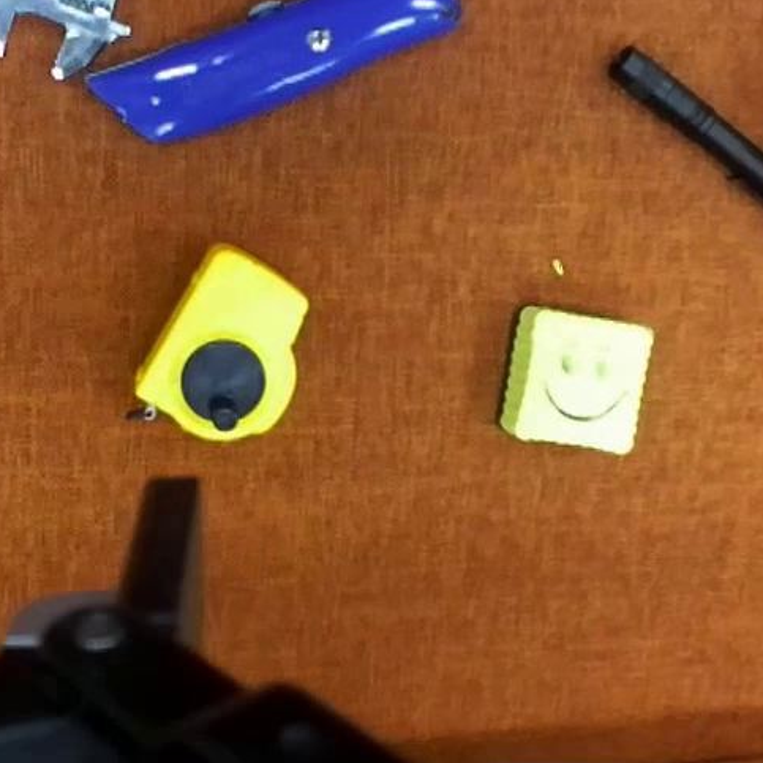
If a detector's box slid from the yellow square block at (578, 379) onto the blue cutter by mistake, did it slide right or left?
Answer: Left.
If a waterline drawn on the image rose steadily from its bottom edge, which of the yellow square block at (578, 379) or the blue cutter would it reach last?
Answer: The blue cutter.
With pixel columns counted from the left edge, is the yellow square block at (578, 379)'s column minus the centre column positive or negative?
Answer: Positive.
